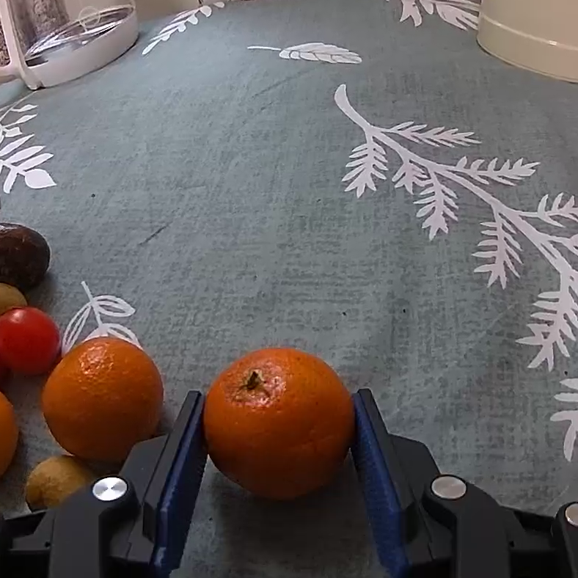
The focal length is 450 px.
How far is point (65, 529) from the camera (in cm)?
6.4
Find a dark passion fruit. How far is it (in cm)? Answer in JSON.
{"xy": [6, 257], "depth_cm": 17.5}
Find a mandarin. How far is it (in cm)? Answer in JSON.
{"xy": [278, 424], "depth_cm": 9.9}
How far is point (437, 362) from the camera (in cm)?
13.8
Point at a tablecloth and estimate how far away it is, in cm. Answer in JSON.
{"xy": [284, 185], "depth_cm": 21.2}
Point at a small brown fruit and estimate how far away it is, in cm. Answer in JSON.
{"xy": [60, 483], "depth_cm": 10.9}
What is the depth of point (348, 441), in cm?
10.7
